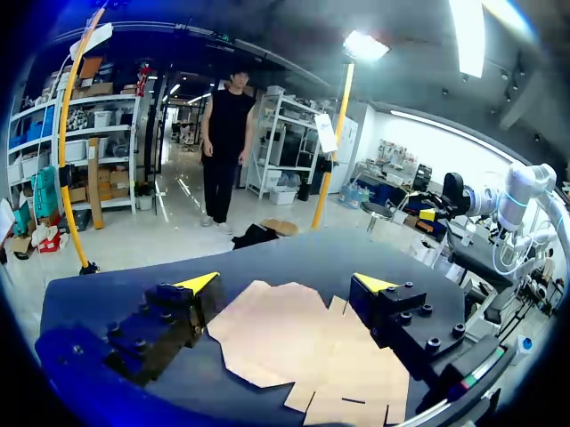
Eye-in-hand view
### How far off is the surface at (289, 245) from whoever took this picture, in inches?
23.0

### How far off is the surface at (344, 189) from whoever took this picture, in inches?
156.5

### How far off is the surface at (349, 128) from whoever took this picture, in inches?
159.0

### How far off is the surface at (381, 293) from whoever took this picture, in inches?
2.8

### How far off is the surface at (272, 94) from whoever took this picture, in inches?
108.9

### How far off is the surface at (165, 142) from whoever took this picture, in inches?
170.1

